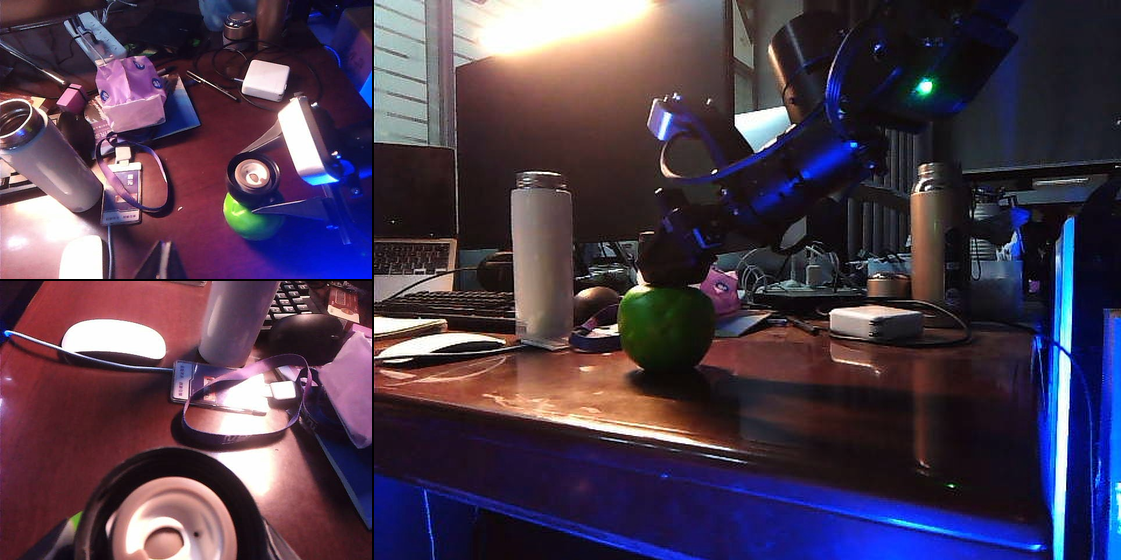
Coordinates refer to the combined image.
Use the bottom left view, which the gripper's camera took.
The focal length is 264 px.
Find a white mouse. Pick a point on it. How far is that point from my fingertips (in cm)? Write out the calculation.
Where the fingertips would meet: at (164, 522), depth ≈ 9.6 cm
White mouse: at (113, 338), depth ≈ 29.6 cm
Ahead = object depth - fingertip depth = 29.6 - 9.6 = 20.0 cm
Right of the fingertips ≈ -7.6 cm
Down from the fingertips ≈ -12.7 cm
Straight-line distance = sqrt(ahead^2 + right^2 + down^2) = sqrt(20.0^2 + (-7.6)^2 + (-12.7)^2) = 24.9 cm
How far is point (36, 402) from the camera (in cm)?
24.4
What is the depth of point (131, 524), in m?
0.089
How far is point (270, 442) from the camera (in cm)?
25.9
